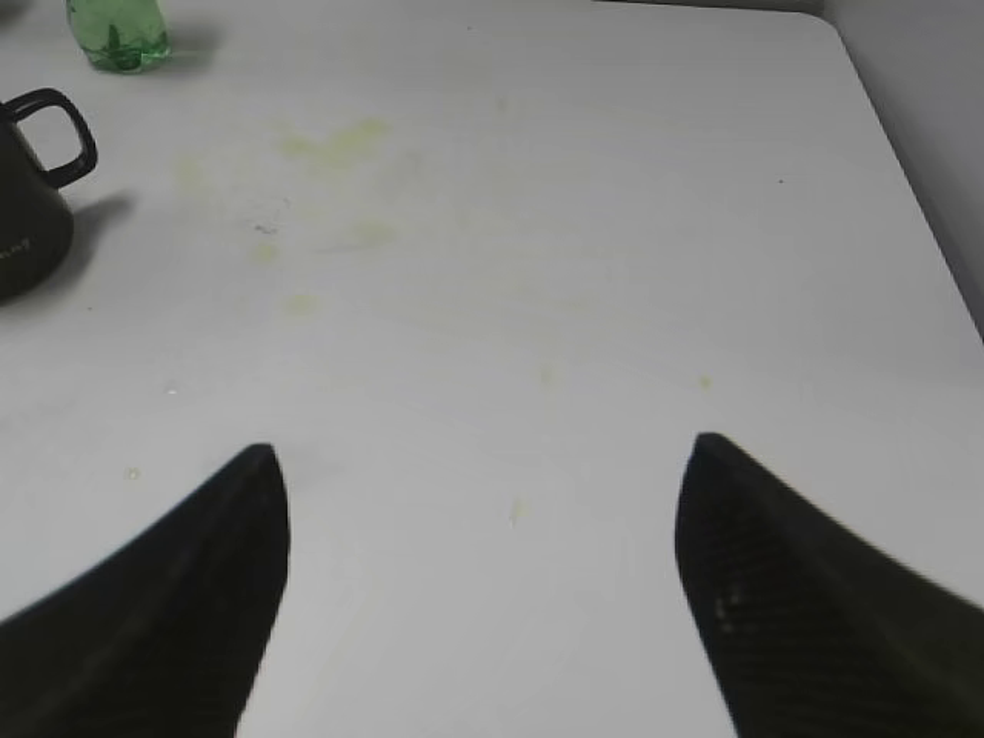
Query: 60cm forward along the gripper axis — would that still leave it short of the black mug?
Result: no
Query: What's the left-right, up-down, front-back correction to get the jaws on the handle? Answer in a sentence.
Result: It needs 22.4cm to the left, 2.5cm up and 31.0cm forward.
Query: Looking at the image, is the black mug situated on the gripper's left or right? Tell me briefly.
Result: Left, no doubt.
